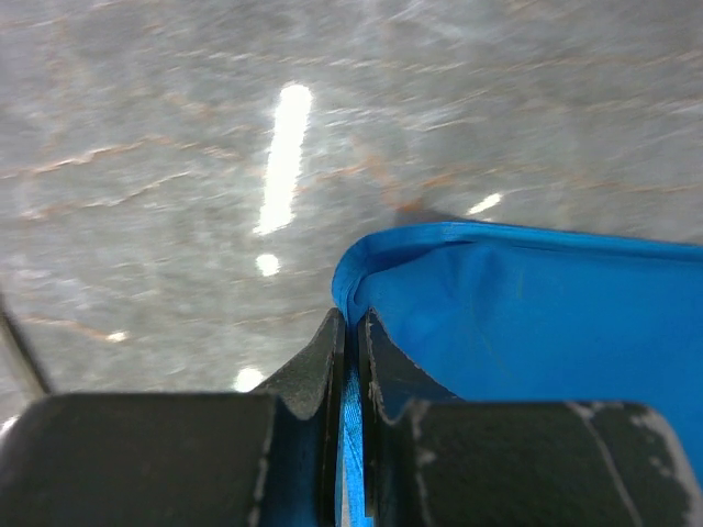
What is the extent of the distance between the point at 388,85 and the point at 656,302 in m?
0.152

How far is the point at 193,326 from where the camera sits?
0.737ft

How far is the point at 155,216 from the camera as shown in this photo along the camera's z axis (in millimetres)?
203

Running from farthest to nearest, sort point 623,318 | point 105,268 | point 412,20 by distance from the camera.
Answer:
point 105,268, point 623,318, point 412,20

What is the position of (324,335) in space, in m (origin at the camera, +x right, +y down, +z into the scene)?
(-0.009, 0.019, 0.117)

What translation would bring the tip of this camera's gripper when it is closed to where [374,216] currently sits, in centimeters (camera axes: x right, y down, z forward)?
(0.9, -4.0, 4.1)

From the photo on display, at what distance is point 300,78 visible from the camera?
172mm

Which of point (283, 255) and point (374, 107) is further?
point (283, 255)

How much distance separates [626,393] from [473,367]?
0.243ft

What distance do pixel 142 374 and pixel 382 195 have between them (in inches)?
6.73

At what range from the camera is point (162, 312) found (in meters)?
0.224

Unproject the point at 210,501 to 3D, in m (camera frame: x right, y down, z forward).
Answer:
(-0.010, 0.016, 0.029)

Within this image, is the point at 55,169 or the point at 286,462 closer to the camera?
the point at 286,462

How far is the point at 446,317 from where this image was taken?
0.662 ft

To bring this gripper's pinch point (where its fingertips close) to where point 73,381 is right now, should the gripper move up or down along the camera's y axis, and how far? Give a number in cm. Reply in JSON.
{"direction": "down", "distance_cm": 5.0}

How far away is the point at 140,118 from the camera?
0.609ft

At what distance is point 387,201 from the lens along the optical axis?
0.614ft

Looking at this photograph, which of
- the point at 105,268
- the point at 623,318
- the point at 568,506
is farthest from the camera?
the point at 105,268

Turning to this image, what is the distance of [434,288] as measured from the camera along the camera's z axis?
19.8 centimetres

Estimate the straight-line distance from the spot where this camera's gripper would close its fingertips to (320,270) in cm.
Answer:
5.9

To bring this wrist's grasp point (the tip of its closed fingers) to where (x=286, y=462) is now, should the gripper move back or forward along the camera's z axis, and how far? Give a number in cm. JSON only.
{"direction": "back", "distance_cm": 11.0}

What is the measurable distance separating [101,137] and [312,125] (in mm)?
97

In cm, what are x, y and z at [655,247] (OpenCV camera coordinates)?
(12.6, -0.7, 18.1)

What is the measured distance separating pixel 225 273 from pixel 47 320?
0.113 metres

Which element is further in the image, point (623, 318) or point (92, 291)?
point (92, 291)

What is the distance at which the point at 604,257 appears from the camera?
0.614ft

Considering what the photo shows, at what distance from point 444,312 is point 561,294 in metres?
0.054
